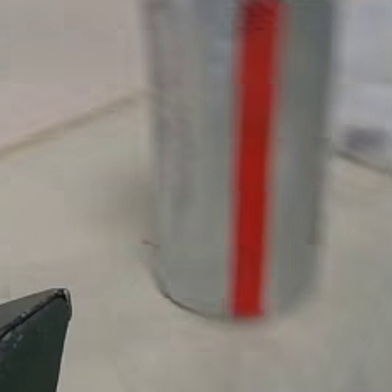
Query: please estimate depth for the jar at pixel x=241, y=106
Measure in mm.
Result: It's 172 mm away.
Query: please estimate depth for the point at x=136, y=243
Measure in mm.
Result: It's 247 mm away.
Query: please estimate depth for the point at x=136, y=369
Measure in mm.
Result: It's 189 mm away.
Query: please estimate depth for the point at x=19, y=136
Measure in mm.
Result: It's 337 mm away.
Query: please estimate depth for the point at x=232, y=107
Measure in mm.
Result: It's 173 mm away.
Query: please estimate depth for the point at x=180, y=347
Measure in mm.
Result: It's 197 mm away.
